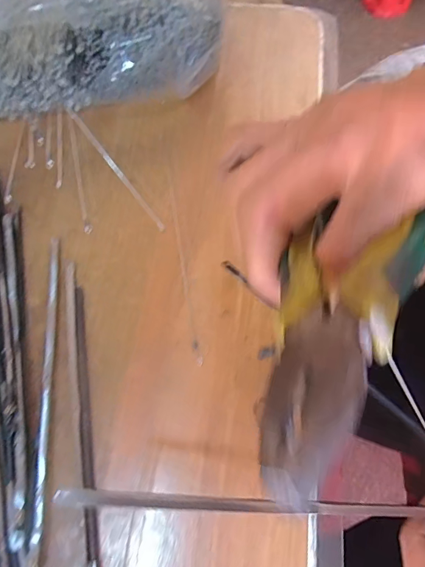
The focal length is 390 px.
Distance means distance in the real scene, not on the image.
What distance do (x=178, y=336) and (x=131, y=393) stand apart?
0.136 feet

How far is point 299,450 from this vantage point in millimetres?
78

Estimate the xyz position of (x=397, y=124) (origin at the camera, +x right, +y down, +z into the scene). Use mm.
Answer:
(55, -47, 114)

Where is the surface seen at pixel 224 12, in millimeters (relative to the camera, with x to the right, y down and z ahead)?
(11, -234, 333)

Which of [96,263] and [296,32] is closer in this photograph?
[96,263]

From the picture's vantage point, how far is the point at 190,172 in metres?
0.271

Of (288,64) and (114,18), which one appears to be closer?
(114,18)

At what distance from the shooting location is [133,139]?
0.285 metres

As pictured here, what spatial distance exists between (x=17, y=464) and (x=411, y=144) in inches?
8.74

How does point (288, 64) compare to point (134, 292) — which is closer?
point (134, 292)

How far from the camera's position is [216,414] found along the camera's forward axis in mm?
211

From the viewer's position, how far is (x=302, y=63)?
0.304m

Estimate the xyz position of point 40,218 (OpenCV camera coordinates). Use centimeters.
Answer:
(-11.8, -4.5, 26.5)

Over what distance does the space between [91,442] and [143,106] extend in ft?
0.781

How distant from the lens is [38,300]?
0.241 metres

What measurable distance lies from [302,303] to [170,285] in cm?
14.0

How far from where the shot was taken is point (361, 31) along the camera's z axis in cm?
123.4

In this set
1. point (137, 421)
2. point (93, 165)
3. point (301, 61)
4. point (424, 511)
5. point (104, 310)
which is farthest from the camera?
point (301, 61)

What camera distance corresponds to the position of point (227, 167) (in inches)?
6.75

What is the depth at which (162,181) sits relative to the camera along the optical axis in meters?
0.266

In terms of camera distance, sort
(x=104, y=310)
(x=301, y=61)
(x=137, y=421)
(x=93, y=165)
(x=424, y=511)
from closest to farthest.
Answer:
1. (x=424, y=511)
2. (x=137, y=421)
3. (x=104, y=310)
4. (x=93, y=165)
5. (x=301, y=61)

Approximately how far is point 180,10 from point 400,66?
35.4 cm

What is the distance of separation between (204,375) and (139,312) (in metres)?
0.055
